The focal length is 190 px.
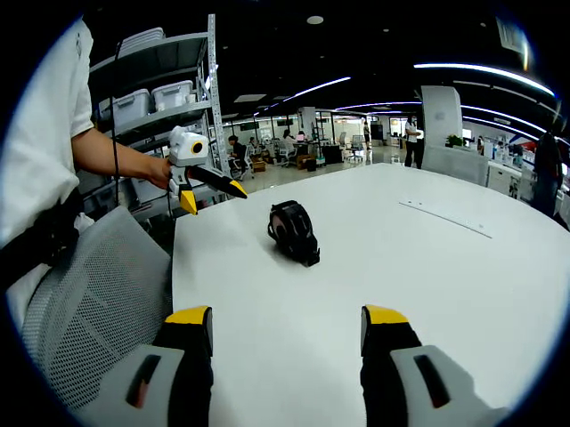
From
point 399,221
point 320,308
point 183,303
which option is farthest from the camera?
point 399,221

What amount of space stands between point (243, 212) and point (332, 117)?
5.608m

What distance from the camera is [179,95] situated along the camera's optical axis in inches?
35.20

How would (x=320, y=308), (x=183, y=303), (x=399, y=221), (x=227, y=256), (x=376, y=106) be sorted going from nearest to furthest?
1. (x=320, y=308)
2. (x=183, y=303)
3. (x=227, y=256)
4. (x=399, y=221)
5. (x=376, y=106)

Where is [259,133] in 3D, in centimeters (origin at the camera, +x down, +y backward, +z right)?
(-264.7, -534.0, -87.3)

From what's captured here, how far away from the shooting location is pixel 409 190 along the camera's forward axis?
544 millimetres

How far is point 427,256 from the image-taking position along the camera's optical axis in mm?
251

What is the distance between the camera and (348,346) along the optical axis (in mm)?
155

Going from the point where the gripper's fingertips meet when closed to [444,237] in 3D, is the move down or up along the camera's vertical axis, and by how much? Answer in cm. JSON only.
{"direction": "up", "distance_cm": 2.5}

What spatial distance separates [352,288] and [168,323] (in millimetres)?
219

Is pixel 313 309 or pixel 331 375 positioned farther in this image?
pixel 313 309

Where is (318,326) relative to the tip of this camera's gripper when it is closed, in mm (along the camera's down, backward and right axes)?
(58, -60, 30)

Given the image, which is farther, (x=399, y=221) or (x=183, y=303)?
(x=399, y=221)

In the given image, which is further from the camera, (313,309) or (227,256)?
(227,256)

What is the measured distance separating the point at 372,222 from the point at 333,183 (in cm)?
34.8

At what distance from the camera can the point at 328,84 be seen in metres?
4.026

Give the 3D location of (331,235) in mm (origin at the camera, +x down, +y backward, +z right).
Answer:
(31, -363, 86)

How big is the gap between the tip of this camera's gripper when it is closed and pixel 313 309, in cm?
10.1

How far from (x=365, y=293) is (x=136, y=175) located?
0.504 meters

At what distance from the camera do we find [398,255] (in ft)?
0.886

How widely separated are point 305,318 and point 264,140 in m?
5.875

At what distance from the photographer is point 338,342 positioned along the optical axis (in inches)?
6.35

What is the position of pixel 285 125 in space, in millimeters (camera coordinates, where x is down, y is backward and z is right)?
(-2918, -5345, -79)

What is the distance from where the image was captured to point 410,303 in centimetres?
18.3

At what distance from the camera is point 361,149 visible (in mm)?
4954

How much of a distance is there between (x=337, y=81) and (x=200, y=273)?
5.339 metres

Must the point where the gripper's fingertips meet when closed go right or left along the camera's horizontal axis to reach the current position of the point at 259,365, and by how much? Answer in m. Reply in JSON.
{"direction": "left", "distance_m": 0.033}
